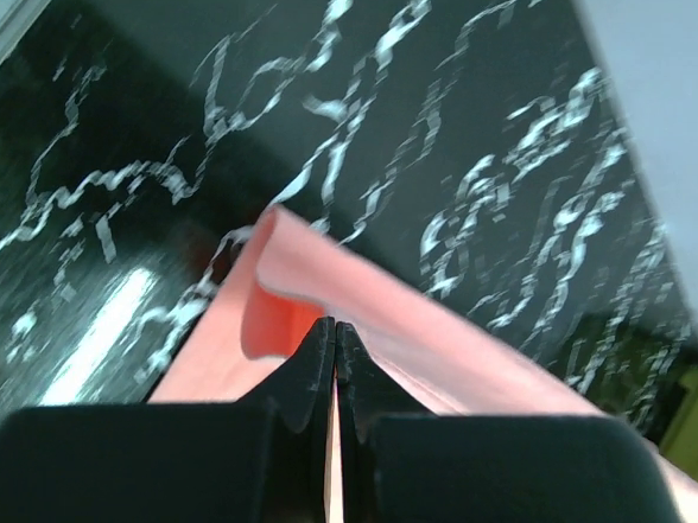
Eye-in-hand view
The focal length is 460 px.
1. From where this photo was taken, how far away is the spot at (572,74)?
1. 0.129 m
2. 0.336 m
3. 0.208 m
2
2. How much is the distance from the spot at (471,165) to the spot at (538,336)?
1. 0.273 m
2. 0.403 m
3. 0.184 m
4. 0.124 m
3
3. The spot at (7,199) to the spot at (407,114), how far?
1. 0.192 m
2. 0.120 m
3. 0.075 m
4. 0.307 m
1
